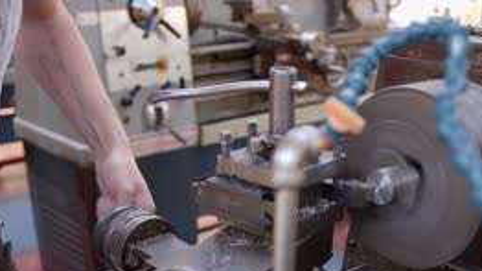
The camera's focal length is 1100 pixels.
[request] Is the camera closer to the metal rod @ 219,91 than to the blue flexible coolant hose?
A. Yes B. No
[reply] B
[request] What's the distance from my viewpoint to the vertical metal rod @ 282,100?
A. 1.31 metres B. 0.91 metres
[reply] A
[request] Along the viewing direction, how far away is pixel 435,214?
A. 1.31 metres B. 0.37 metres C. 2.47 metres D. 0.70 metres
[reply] A
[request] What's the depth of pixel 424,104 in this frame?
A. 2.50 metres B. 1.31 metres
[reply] B
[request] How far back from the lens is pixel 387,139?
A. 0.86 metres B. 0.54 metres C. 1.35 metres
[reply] C
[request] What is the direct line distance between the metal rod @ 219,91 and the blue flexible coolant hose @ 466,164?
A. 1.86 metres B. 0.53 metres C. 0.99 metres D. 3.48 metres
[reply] B
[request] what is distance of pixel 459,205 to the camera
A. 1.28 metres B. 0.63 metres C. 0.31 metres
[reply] A
